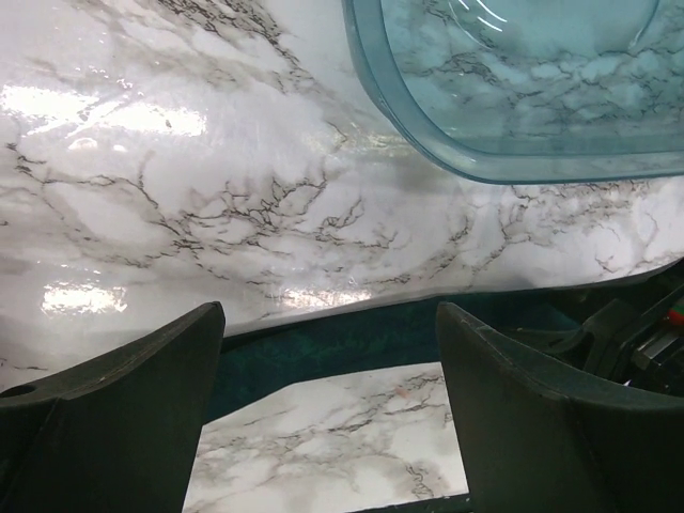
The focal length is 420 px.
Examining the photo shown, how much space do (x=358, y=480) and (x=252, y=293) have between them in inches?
6.22

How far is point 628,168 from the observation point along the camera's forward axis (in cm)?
21.2

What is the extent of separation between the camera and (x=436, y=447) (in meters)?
0.309

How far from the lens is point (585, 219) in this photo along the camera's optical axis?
0.313 meters

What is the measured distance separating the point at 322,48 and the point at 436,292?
16.3 centimetres

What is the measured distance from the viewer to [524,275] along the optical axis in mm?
303

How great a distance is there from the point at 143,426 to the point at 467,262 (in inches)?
9.13

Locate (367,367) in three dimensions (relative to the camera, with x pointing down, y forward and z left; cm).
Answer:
(6.7, 26.8, -1.4)

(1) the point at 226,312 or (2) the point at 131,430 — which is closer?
(2) the point at 131,430

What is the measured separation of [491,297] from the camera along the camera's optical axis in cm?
29.2

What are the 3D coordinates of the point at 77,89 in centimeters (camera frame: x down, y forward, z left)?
(-7.8, 18.8, 12.2)

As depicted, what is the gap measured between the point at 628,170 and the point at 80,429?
0.817ft

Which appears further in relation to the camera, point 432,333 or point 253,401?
point 432,333

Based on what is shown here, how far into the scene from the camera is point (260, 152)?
0.222 metres

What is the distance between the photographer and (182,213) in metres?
0.214

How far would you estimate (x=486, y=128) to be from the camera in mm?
267

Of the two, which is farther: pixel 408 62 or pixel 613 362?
pixel 408 62

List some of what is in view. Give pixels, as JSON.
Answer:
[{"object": "tie", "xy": [342, 347]}]
